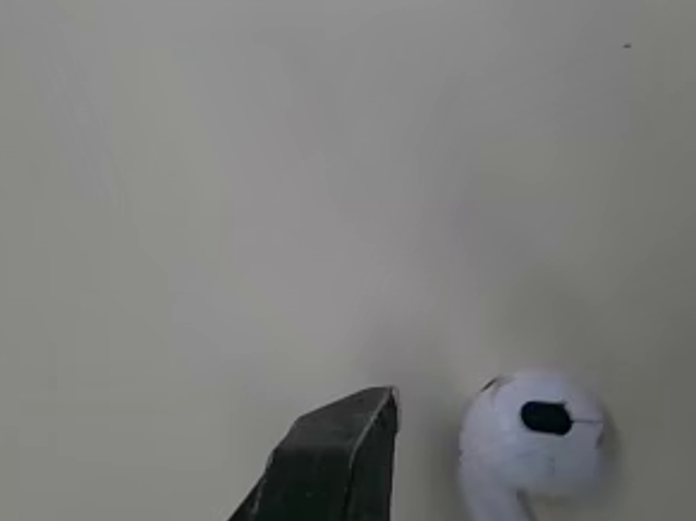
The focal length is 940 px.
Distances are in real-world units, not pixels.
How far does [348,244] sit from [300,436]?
3.6 centimetres

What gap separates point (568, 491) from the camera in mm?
106

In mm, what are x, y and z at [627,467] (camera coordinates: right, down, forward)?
(33, 24, 106)

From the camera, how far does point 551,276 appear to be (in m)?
0.11

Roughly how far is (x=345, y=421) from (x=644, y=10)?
6.2 centimetres

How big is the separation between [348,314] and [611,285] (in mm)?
32

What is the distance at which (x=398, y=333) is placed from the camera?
0.11m

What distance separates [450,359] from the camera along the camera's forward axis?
0.364 ft

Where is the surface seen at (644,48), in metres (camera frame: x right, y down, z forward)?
(0.035, -0.025, 0.109)

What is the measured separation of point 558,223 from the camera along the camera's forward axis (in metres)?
0.11

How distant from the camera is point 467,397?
0.11m

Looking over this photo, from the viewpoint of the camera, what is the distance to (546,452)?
104mm

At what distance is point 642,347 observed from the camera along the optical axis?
10.7cm

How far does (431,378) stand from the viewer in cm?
11.1

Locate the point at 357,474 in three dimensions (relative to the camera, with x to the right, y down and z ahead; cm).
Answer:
(0.1, 1.8, 7.7)

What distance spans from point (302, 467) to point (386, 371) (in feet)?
0.12
